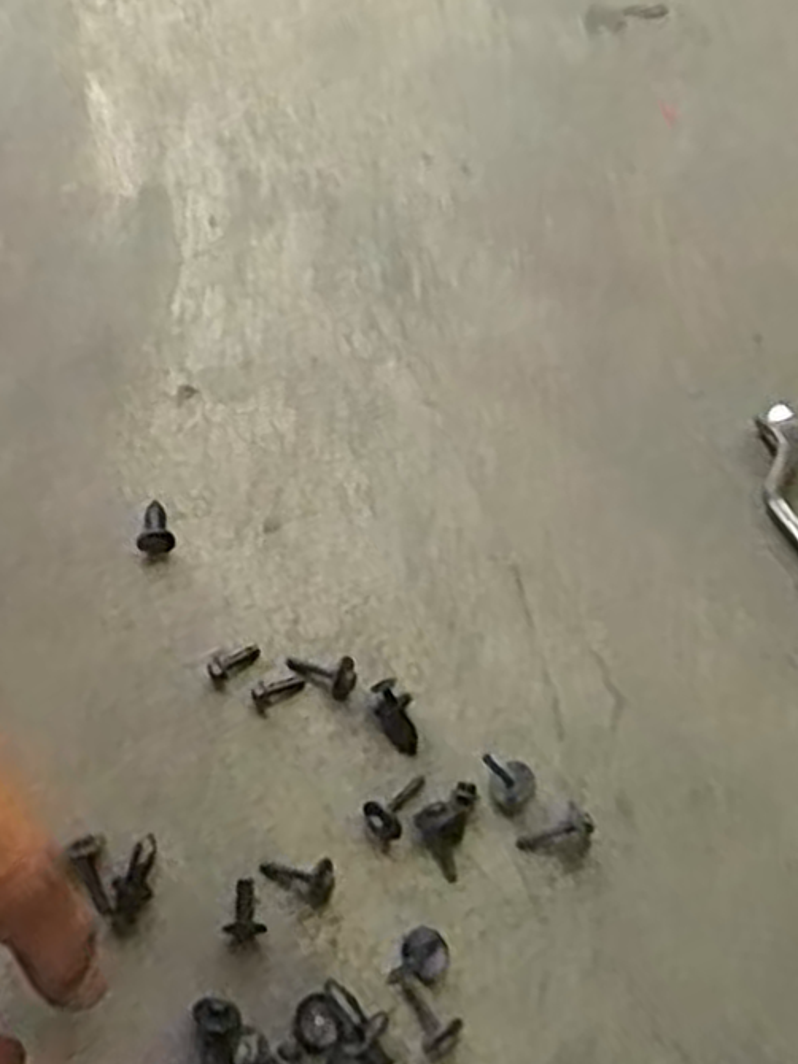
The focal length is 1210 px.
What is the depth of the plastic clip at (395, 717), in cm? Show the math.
Edges: (390, 677), (405, 755)
Actual size: about 2.9 cm
Size in the image = sqrt((405 - 390)^2 + (755 - 677)^2) = 79 px
Depth = focal length * actual size / size in the image = 1210 * 2.9 / 79 = 44.4 cm
